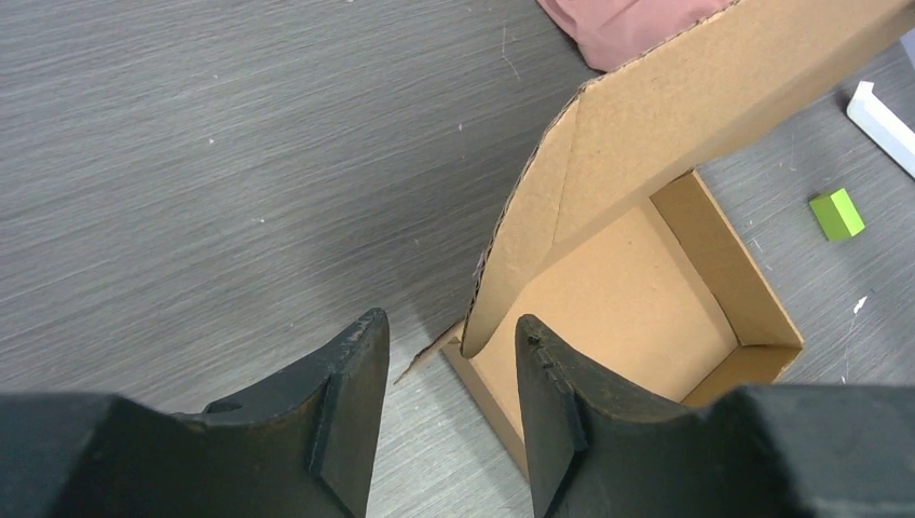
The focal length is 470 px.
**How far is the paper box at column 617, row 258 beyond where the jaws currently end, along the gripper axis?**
approximately 20 cm

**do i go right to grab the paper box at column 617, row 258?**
yes

